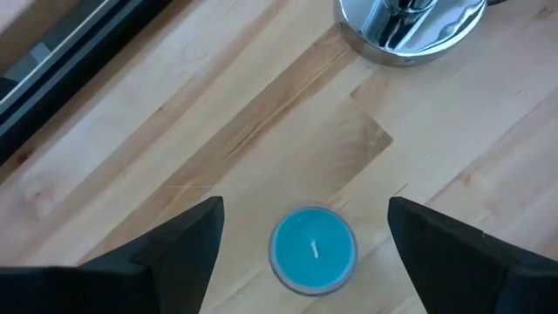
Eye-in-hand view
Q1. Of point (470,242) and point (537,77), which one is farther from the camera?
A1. point (537,77)

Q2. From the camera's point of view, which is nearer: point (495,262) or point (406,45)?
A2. point (495,262)

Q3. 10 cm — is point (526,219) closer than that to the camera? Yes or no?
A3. No.

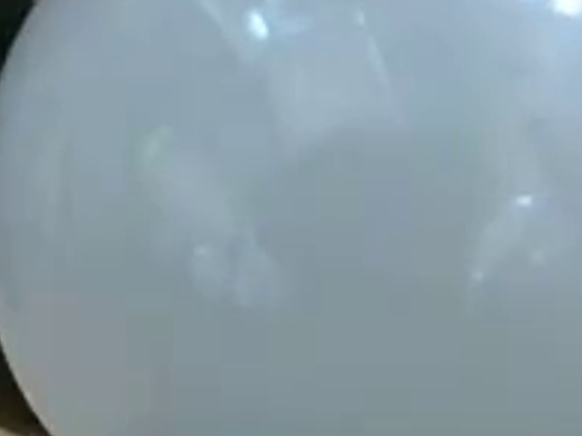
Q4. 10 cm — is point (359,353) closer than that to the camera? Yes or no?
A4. Yes.

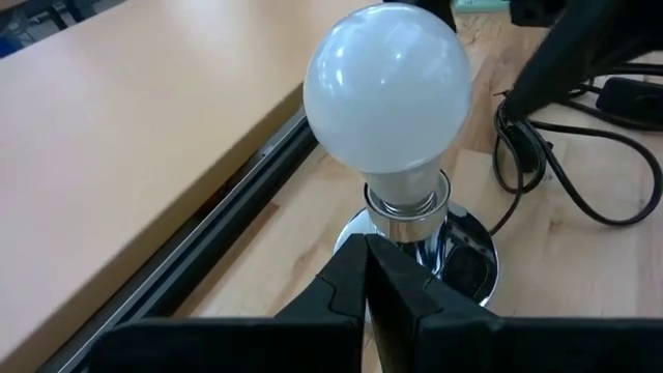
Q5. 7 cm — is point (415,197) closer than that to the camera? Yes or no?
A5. No.

